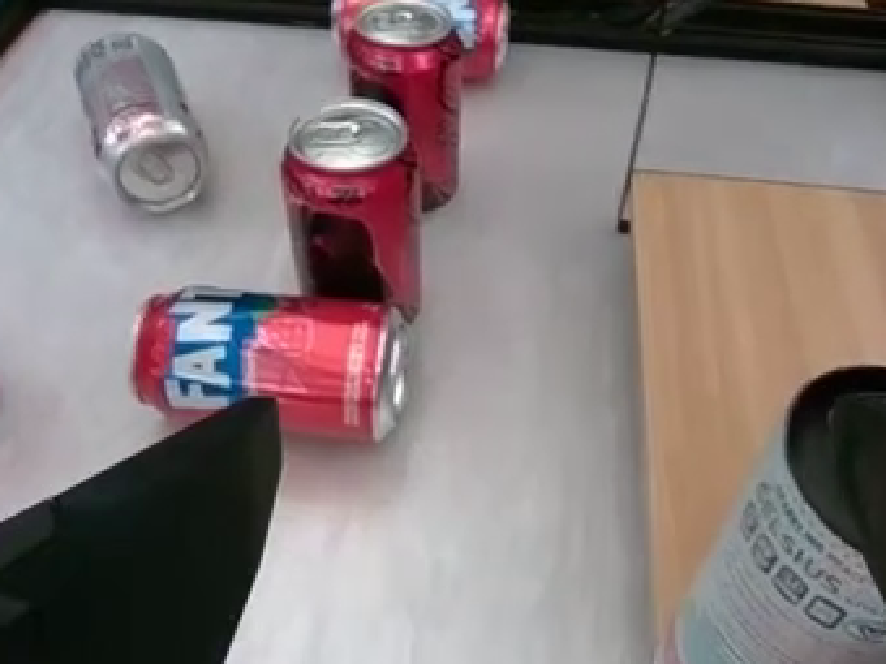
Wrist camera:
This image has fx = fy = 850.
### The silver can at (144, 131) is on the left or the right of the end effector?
left

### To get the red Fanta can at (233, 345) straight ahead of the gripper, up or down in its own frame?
down

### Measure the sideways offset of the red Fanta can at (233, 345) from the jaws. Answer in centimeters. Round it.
left: 12

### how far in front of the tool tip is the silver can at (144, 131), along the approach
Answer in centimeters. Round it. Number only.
39

